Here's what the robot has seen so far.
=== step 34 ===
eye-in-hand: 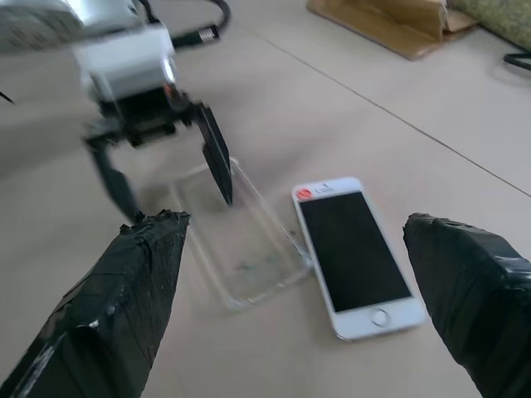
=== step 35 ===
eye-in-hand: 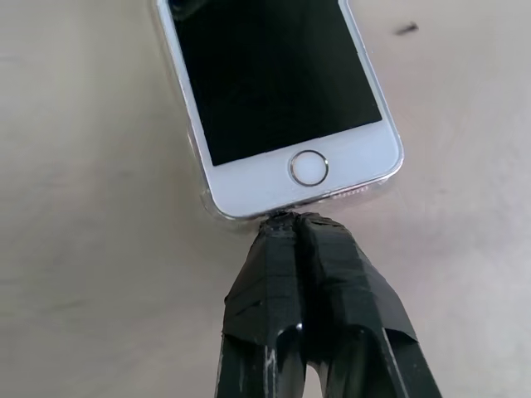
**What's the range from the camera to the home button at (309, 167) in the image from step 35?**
Maybe 9.8 centimeters.

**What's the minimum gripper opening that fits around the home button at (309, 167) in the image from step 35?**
Maybe 1.1 centimeters.

